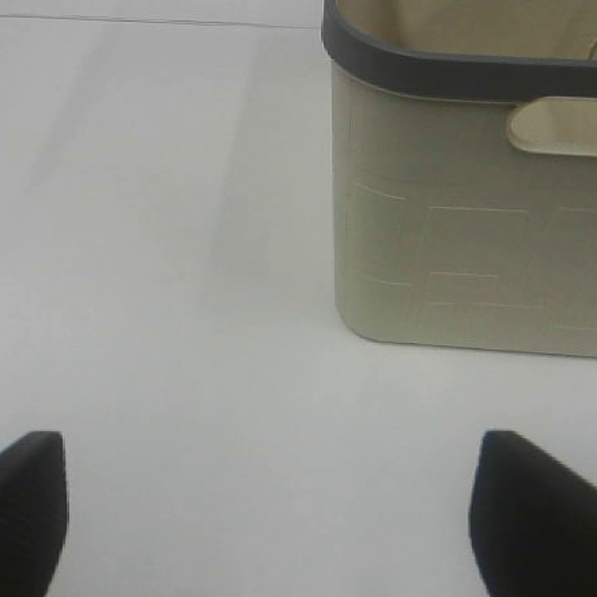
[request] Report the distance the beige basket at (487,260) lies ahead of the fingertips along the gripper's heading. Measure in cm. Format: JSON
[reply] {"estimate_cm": 23.0}
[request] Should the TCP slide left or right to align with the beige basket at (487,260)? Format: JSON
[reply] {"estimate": "right"}
